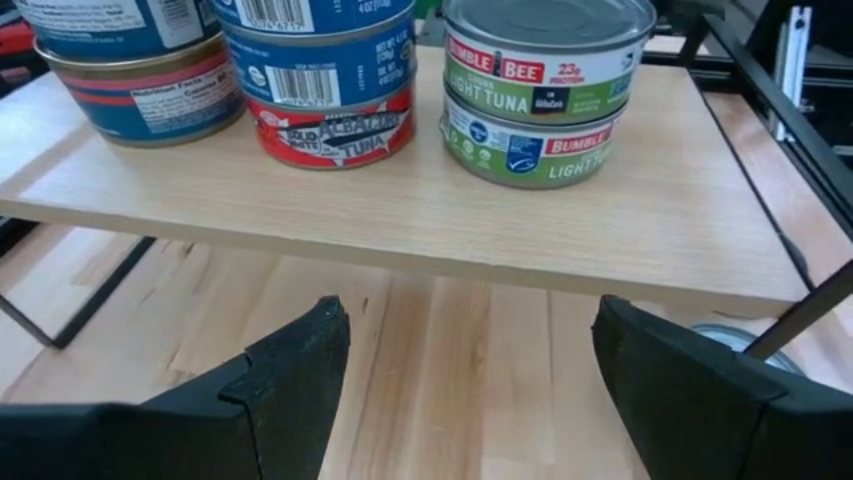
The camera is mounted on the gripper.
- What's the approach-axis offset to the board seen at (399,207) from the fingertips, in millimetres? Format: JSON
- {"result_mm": 103}
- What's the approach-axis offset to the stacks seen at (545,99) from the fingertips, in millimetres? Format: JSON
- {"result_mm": 91}
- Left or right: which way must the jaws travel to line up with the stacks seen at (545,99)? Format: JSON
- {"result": "right"}
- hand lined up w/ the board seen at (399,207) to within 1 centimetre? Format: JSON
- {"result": false}
